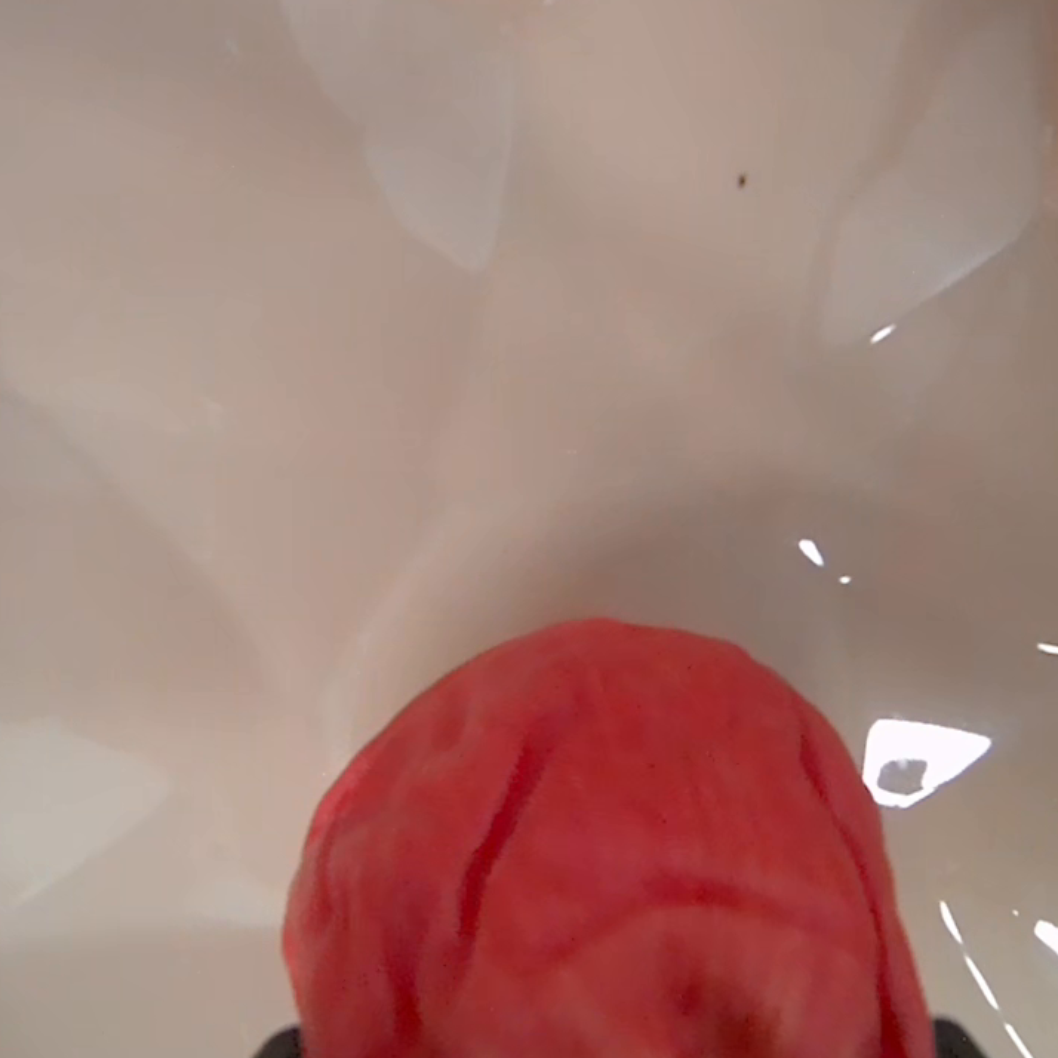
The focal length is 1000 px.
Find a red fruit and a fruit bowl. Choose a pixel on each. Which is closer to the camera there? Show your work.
Red fruit: pixel (597, 943), depth ≈ 7.1 cm
Fruit bowl: pixel (775, 140), depth ≈ 11.5 cm
Comparison: 7.1 < 11.5
Closer: red fruit
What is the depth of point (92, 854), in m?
0.128
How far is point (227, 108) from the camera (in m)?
0.099
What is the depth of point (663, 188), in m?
0.119
